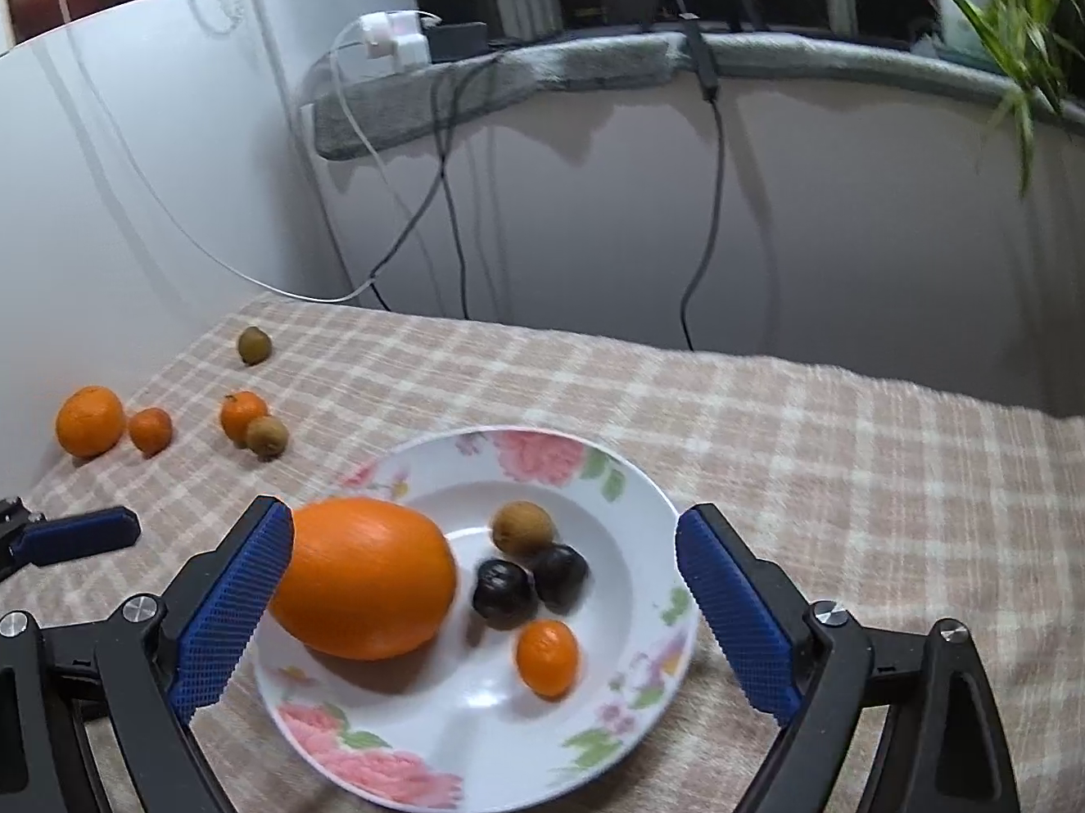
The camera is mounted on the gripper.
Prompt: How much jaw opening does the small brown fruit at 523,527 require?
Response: 1.0 inches.

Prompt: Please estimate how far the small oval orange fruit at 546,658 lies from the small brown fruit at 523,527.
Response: 2.4 inches.

